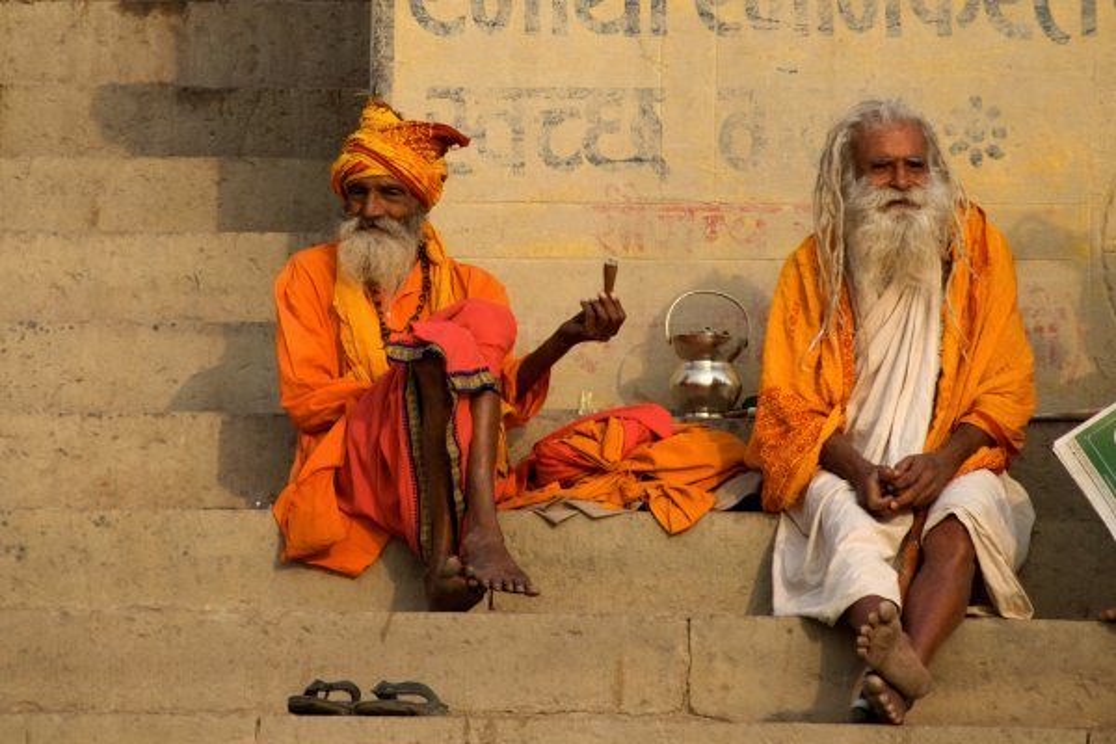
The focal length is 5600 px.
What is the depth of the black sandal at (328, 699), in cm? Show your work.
Opposite edges: (288, 698), (361, 698)
Real size across the line of sight ≈ 18.6 cm
Size in the image = 361 - 288 = 73 px
Depth = focal length · real size / size in the image = 5600 · 18.6 / 73 = 1426.8 cm
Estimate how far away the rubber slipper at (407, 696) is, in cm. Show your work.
Opposite edges: (354, 706), (448, 707)
Real size across the line of sight ≈ 24.0 cm
Size in the image = √((448 - 354)² + (707 - 706)²) = 94 px
Depth = focal length · real size / size in the image = 5600 · 24.0 / 94 = 1429.8 cm
